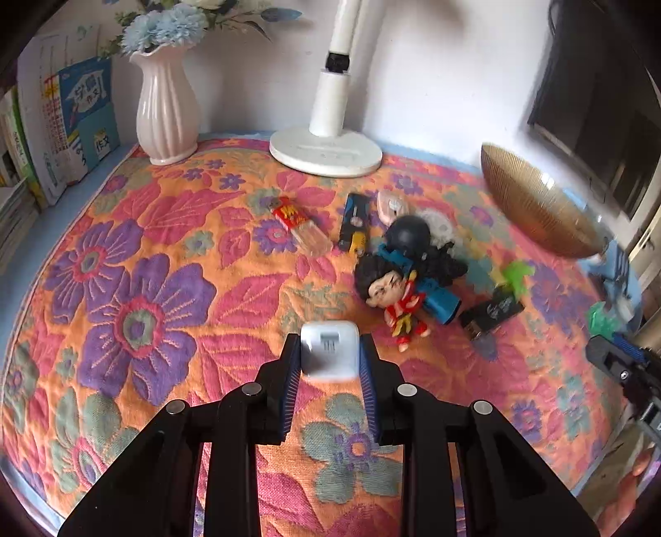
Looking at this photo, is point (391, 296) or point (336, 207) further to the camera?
point (336, 207)

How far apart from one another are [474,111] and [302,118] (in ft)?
1.119

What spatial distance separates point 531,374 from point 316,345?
19.0cm

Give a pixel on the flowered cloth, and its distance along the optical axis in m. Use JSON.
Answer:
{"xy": [136, 289], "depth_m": 0.149}

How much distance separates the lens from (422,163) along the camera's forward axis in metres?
0.358

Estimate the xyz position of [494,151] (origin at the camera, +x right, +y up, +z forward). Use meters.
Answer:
(0.301, 0.225, 0.346)

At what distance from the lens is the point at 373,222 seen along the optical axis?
240 millimetres

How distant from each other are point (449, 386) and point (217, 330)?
0.154 meters

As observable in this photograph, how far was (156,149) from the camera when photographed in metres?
0.244

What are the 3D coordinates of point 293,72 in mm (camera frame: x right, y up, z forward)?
(-56, 330, 314)

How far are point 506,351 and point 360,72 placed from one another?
17.38 inches

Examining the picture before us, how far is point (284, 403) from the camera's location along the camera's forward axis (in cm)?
7.3

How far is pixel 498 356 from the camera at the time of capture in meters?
0.162

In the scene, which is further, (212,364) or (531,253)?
(531,253)

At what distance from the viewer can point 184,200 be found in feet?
0.721

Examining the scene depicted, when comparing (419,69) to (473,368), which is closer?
(473,368)

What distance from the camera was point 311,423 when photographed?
0.121 metres

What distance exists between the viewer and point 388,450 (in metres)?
0.114
